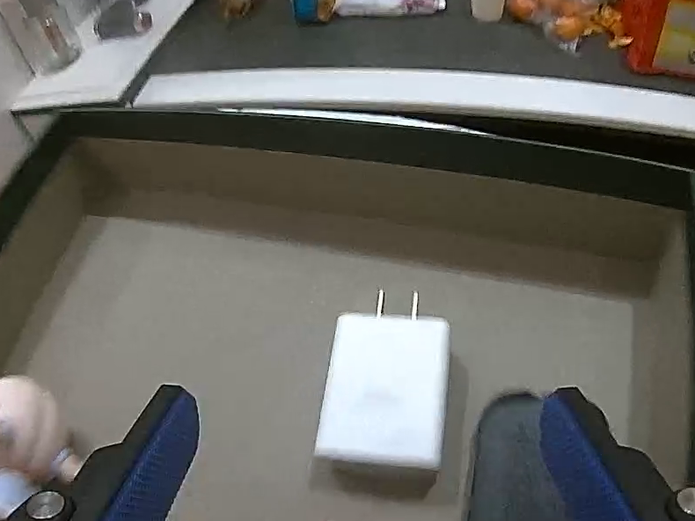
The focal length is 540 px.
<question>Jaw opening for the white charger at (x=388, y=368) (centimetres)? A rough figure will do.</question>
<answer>4 centimetres</answer>
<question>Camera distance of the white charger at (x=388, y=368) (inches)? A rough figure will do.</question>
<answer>7 inches</answer>
